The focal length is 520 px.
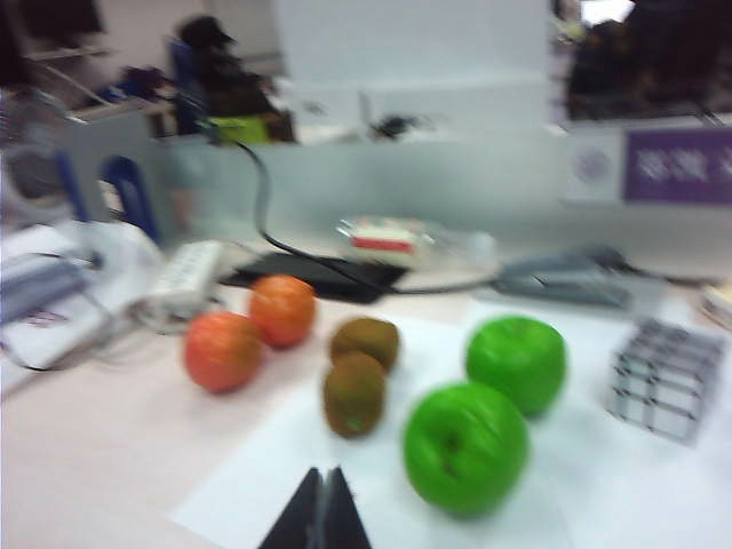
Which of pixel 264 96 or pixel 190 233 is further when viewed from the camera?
pixel 264 96

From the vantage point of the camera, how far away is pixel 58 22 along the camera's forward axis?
3655 millimetres

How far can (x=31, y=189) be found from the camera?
934 mm

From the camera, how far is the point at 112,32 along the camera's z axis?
4011 mm

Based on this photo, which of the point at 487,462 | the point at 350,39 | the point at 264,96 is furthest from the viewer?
the point at 264,96

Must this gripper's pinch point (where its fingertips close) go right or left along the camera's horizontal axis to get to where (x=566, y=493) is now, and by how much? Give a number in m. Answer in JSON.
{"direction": "right", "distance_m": 0.134}

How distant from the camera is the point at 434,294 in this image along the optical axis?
615mm

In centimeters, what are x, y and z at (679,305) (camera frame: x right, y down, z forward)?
(30.1, 3.2, 51.3)

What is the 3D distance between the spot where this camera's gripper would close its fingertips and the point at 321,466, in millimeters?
318

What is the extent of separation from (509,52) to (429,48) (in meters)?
0.126

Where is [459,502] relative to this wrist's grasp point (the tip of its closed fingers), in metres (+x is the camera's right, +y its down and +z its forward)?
(0.059, 0.097, 0.208)

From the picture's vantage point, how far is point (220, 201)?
0.884 meters

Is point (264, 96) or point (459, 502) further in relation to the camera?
point (264, 96)

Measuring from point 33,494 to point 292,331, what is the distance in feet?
0.819

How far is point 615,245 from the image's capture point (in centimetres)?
58.3

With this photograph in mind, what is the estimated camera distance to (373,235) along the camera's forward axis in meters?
0.674

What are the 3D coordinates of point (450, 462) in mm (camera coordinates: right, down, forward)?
(45, 110, 303)

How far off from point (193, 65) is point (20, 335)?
0.605 metres

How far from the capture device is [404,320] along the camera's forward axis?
1.867 ft

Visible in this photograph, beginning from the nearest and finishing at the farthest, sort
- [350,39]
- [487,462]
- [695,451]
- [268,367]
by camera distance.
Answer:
[487,462] → [695,451] → [268,367] → [350,39]

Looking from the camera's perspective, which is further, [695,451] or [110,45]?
[110,45]

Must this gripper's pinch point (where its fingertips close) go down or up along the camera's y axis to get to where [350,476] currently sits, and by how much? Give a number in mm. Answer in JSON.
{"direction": "down", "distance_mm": 111}

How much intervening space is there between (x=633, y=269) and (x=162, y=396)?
0.514m

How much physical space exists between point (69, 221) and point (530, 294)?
30.16 inches

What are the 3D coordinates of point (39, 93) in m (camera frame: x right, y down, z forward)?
(-0.604, -0.326, 0.945)

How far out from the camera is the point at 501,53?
69.3 cm

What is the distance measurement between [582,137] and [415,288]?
0.245m
